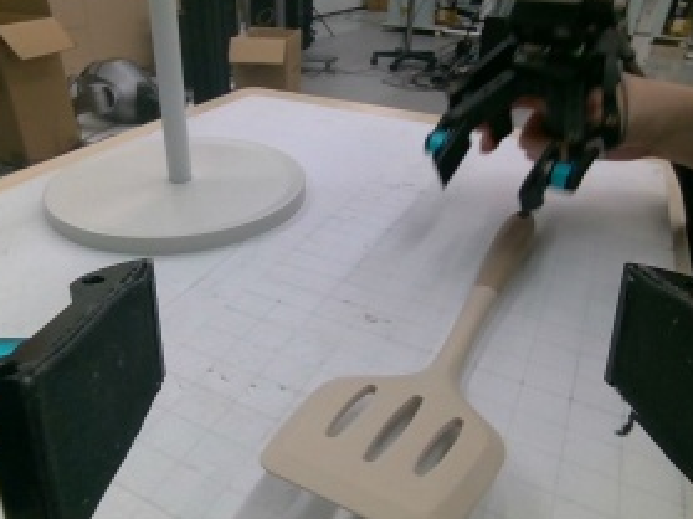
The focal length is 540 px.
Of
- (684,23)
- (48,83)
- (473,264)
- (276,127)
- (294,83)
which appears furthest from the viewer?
(684,23)

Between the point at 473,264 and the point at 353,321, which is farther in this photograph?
the point at 473,264

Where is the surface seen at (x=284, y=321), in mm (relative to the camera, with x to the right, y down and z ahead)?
(-36, 36, 309)

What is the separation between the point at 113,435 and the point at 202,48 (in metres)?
1.519

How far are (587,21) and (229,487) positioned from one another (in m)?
0.318

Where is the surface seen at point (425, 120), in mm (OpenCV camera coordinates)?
(95, -168, 655)

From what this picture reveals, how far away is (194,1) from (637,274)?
4.939ft

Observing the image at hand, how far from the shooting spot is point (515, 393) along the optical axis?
0.269m

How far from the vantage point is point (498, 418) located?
0.835 ft

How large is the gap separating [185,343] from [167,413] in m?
0.049

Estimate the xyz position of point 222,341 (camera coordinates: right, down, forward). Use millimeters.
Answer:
(-68, 45, 292)

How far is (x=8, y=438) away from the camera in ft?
0.186

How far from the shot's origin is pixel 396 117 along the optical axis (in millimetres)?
654

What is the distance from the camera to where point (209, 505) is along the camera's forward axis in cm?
20.9

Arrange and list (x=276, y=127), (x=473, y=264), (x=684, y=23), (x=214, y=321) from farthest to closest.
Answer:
(x=684, y=23) → (x=276, y=127) → (x=473, y=264) → (x=214, y=321)

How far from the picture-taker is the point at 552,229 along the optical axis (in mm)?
421

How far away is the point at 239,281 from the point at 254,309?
3.0cm

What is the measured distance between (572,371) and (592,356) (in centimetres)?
2.0

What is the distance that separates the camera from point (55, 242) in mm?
373

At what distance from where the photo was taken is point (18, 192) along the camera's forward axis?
440 mm

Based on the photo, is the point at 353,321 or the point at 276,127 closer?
the point at 353,321

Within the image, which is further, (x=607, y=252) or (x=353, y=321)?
(x=607, y=252)

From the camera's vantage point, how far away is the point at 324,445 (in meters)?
0.205
